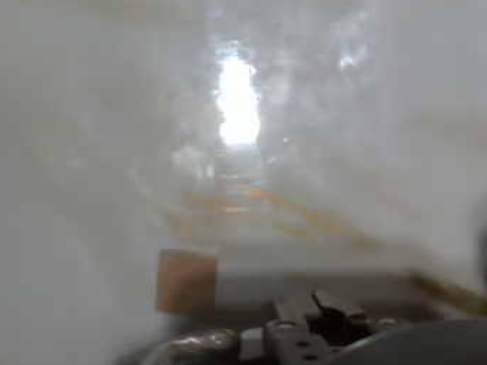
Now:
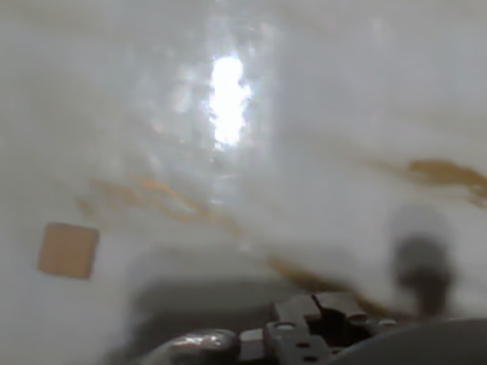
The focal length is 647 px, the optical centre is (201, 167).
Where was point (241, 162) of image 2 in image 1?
[352, 157]
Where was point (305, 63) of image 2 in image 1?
[421, 33]
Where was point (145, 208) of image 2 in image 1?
[247, 220]
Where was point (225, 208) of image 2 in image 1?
[341, 212]
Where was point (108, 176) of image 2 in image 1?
[200, 187]
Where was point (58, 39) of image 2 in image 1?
[128, 34]
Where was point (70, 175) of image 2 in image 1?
[157, 189]
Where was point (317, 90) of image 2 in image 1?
[438, 64]
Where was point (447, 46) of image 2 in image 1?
out of view
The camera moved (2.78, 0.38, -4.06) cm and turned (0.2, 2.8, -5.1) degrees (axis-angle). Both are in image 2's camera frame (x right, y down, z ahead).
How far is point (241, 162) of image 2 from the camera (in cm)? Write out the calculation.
Match in image 1: (352, 157)
Lens distortion: small
Without the rotation = (352, 157) rotated by (-0.2, -2.8, 5.1) degrees = (319, 171)
Parallax in x = 319 - 241 = 78 px
Pixels from centre = 319 - 201 = 118 px
Depth = (focal length * move right - pixels from centre * move ahead) / parallax = (647 * 2.78 - 118 * (-4.06)) / 78 = (1798.66 - (-479.08)) / 78 = 2277.74 / 78 = 29.2 cm
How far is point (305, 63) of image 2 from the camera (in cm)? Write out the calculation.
Match in image 1: (421, 33)
Lens distortion: small
Without the rotation = (421, 33) rotated by (-0.2, -2.8, 5.1) degrees = (397, 56)
Parallax in x = 397 - 305 = 92 px
Pixels from centre = 397 - 201 = 196 px
Depth = (focal length * move right - pixels from centre * move ahead) / parallax = (647 * 2.78 - 196 * (-4.06)) / 92 = (1798.66 - (-795.76)) / 92 = 2594.42 / 92 = 28.2 cm
